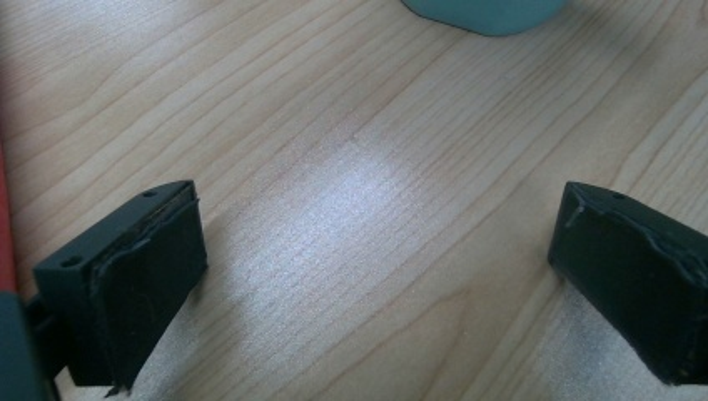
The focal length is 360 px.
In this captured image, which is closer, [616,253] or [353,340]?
[616,253]

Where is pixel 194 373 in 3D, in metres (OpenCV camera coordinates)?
(-0.038, 0.041, 0.085)

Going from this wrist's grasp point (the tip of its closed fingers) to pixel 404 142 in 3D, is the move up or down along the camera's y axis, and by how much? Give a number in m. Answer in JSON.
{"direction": "up", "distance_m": 0.020}

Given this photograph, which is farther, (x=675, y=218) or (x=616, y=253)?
(x=675, y=218)

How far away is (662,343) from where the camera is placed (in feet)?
0.202

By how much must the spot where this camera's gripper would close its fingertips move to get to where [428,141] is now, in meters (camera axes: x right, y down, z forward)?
(0.013, -0.020, 0.000)

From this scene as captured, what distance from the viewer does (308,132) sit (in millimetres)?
112

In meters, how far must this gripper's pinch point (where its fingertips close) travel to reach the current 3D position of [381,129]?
0.024

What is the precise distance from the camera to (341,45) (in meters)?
0.126

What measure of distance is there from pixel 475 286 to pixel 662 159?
0.074 meters

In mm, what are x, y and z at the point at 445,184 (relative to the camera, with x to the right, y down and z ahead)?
(27, -5, 106)

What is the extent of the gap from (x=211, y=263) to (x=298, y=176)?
0.034m

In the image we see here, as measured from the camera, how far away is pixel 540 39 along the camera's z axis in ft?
0.425

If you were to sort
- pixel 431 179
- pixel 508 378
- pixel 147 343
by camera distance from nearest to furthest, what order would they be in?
1. pixel 147 343
2. pixel 508 378
3. pixel 431 179

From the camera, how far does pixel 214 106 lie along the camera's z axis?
0.377ft

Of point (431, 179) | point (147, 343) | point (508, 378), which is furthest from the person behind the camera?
point (431, 179)

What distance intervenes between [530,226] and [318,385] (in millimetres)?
70

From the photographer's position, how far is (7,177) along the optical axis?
10.4 centimetres

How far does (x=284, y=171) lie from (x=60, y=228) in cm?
6.2

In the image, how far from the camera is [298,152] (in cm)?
10.9

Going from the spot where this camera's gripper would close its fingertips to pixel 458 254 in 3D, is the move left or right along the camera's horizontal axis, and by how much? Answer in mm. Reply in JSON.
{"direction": "right", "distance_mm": 18}

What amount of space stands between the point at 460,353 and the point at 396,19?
0.113 metres

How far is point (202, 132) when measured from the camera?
11.1 cm

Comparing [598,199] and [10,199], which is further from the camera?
[10,199]

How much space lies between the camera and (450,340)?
8.9 cm

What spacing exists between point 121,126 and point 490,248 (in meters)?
0.116

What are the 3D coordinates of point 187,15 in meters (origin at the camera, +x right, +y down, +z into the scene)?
(-0.060, -0.067, 0.130)
